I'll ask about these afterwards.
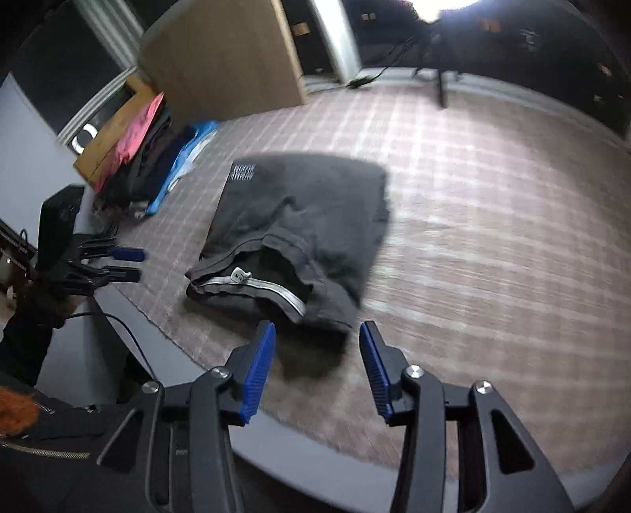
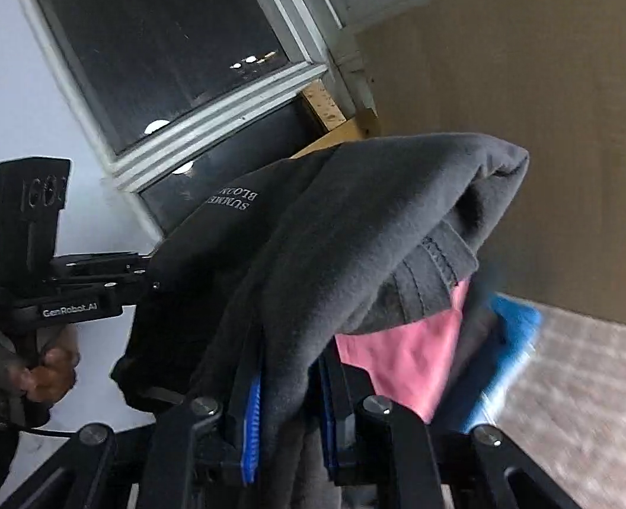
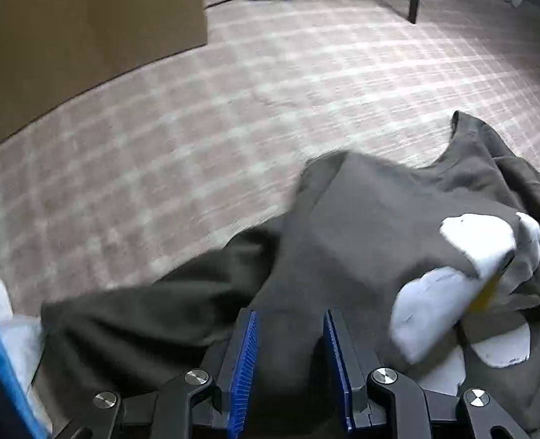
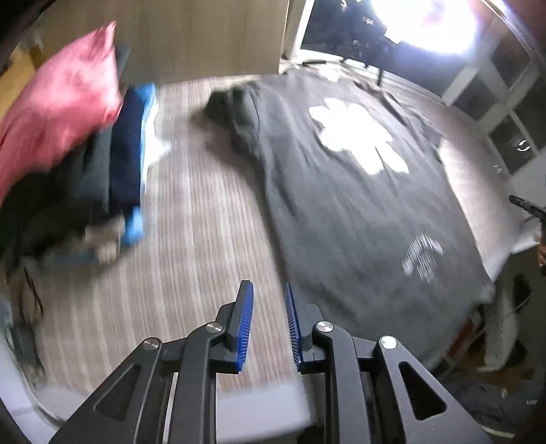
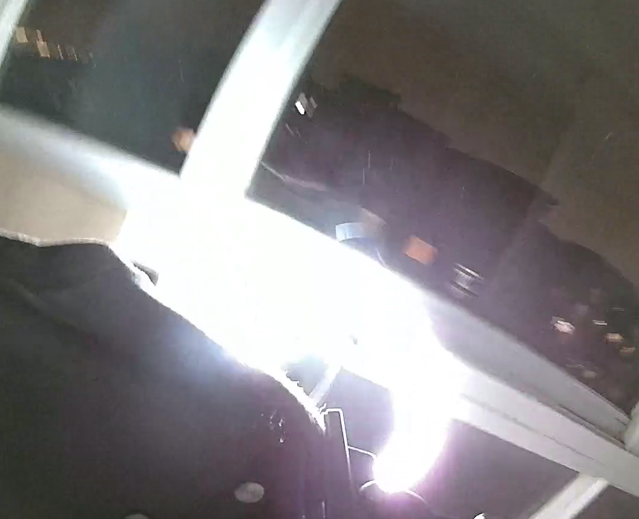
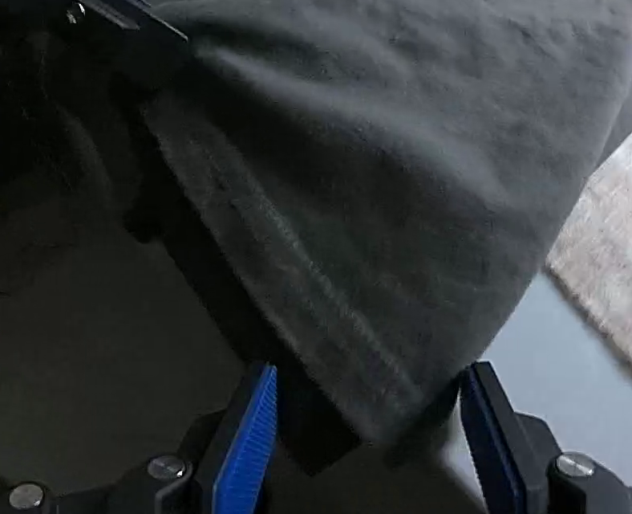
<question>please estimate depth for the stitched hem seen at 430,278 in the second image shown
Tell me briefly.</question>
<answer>Approximately 5.4 inches.</answer>
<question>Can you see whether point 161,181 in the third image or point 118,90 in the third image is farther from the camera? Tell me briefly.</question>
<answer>Point 118,90 in the third image is the more distant one.</answer>
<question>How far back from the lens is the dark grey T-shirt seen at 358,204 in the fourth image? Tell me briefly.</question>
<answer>It's 10.8 inches away.</answer>
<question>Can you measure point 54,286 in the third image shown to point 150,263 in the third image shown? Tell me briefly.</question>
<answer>Approximately 3.4 inches.</answer>
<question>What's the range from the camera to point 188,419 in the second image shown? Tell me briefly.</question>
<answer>Point 188,419 in the second image shown sits about 2.9 inches away.</answer>
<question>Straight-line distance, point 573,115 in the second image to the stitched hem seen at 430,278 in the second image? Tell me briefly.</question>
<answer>I get 13.6 inches.</answer>
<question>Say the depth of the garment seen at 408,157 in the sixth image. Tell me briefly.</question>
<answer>The depth is 5.7 inches.</answer>
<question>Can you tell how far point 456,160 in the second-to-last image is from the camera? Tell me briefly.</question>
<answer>Roughly 20.9 inches.</answer>
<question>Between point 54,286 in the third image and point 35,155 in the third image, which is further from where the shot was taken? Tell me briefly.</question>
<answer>My answer is point 35,155 in the third image.</answer>
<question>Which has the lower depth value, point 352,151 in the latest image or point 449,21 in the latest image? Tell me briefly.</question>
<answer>Going with point 352,151 in the latest image.</answer>
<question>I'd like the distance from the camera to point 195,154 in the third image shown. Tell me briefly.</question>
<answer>9.3 inches from the camera.</answer>
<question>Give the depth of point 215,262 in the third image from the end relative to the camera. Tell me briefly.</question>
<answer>Estimated at 8.7 inches.</answer>
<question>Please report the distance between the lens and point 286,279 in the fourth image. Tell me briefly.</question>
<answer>I'd say 8.7 inches.</answer>
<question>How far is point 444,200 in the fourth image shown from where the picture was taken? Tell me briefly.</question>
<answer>It's 13.2 inches away.</answer>
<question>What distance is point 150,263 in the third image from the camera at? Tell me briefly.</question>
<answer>Point 150,263 in the third image sits about 8.1 inches away.</answer>
